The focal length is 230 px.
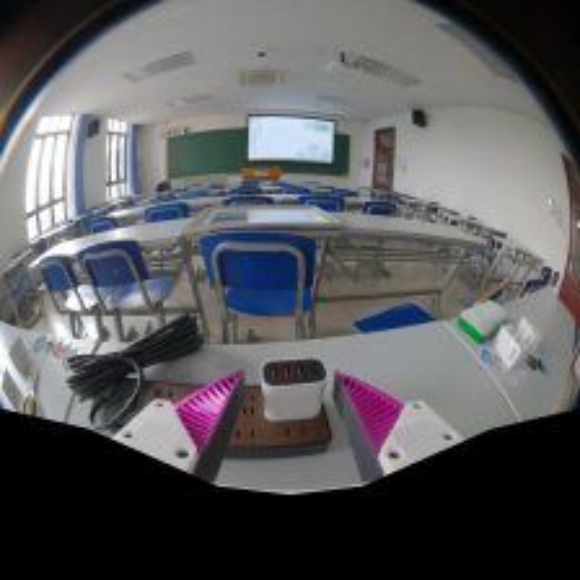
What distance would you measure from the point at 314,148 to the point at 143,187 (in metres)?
5.273

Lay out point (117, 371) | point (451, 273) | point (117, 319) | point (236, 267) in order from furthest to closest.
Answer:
1. point (451, 273)
2. point (117, 319)
3. point (236, 267)
4. point (117, 371)

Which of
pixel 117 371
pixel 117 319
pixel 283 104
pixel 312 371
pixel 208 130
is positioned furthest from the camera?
pixel 208 130

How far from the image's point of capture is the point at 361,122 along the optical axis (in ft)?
17.984

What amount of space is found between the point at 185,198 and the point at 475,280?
3865 millimetres

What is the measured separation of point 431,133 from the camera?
320.2cm

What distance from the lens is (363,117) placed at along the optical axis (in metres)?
5.027

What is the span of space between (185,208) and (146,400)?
1.698m

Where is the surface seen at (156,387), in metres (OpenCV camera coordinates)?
(-0.137, 0.100, 0.186)

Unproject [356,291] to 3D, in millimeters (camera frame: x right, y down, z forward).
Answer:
(598, 19, 2010)

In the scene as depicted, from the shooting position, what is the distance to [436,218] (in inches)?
139.56

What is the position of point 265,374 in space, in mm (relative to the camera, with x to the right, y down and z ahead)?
(-18, 63, 159)

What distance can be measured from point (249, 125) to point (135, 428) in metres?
6.916

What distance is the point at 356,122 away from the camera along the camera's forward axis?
547.1cm

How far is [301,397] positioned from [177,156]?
7.037 meters

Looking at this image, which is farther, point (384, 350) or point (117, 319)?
point (117, 319)

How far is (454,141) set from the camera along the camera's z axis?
2.656 meters

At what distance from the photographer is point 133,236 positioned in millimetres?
803

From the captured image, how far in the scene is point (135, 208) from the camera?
5.562 ft

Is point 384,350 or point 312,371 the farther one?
point 384,350

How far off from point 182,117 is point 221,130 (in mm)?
1393

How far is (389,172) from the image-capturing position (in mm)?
5157

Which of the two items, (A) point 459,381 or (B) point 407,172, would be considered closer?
(A) point 459,381
